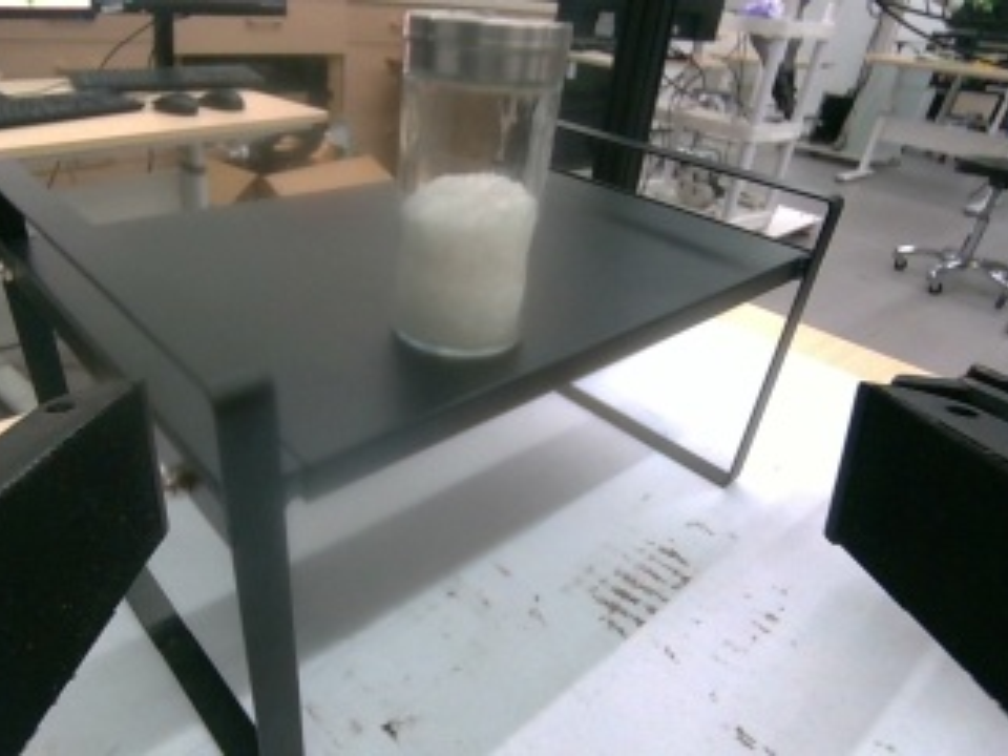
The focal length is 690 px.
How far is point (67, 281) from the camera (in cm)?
25.2
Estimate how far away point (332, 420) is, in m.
0.192
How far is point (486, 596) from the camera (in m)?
0.333
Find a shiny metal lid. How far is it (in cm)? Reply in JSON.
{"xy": [467, 48], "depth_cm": 18.0}
